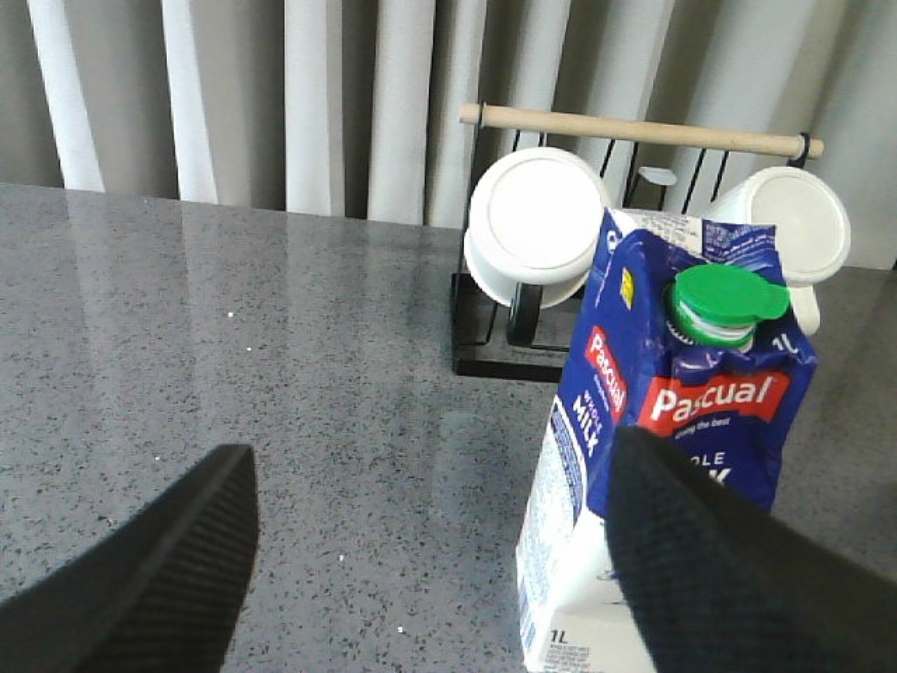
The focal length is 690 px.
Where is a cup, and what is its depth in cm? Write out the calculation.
Pixel: (540, 199)
Edges: (508, 305), (555, 149)
Span in the image = √((555 - 508)² + (305 - 149)²) = 163 px
True span ≈ 10.5 cm
Distance = focal length · true span / span in the image = 690 · 10.5 / 163 = 44.4 cm
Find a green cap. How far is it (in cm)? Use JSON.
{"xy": [721, 300], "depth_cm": 22.3}
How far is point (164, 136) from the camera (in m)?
0.70
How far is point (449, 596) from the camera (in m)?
0.34
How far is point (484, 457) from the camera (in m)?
0.43
